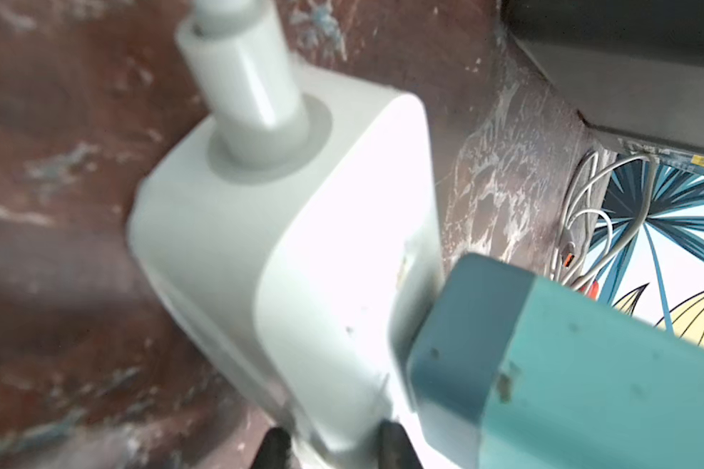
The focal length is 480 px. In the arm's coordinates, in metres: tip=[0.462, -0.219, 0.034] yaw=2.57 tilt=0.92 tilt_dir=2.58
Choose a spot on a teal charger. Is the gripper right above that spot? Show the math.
Teal charger: pixel (588, 411)
Spot straight below the gripper: (330, 442)
Gap right in the picture: about 0.010 m
Gap up in the picture: about 0.028 m
Picture right, in the arm's axes = (cos(yaw), sin(yaw)) = (cos(2.57), sin(2.57)) = (-0.841, 0.541)
Picture up, in the arm's axes = (-sin(yaw), cos(yaw)) = (-0.541, -0.841)
Move = gap right * picture right + gap up * picture up = 0.010 * (-0.841, 0.541) + 0.028 * (-0.541, -0.841) = (-0.024, -0.018) m
Target = tip + move = (0.462, -0.219) + (-0.024, -0.018) = (0.438, -0.237) m
Length of the move = sqrt((-0.024)^2 + (-0.018)^2) = 0.030 m
Lined up (within 0.02 m)? 0.030 >= 0.02, so no
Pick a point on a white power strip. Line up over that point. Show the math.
White power strip: pixel (299, 262)
Spot straight below the gripper: (330, 442)
Gap right in the picture: about -0.015 m
Gap up in the picture: about 0.052 m
Picture right, in the arm's axes = (cos(yaw), sin(yaw)) = (cos(2.57), sin(2.57)) = (-0.841, 0.541)
Picture up, in the arm's axes = (-sin(yaw), cos(yaw)) = (-0.541, -0.841)
Move = gap right * picture right + gap up * picture up = -0.015 * (-0.841, 0.541) + 0.052 * (-0.541, -0.841) = (-0.016, -0.052) m
Target = tip + move = (0.462, -0.219) + (-0.016, -0.052) = (0.446, -0.271) m
Length of the move = sqrt((-0.016)^2 + (-0.052)^2) = 0.054 m
Lined up to begin with (within 0.02 m)? 0.054 >= 0.02, so no
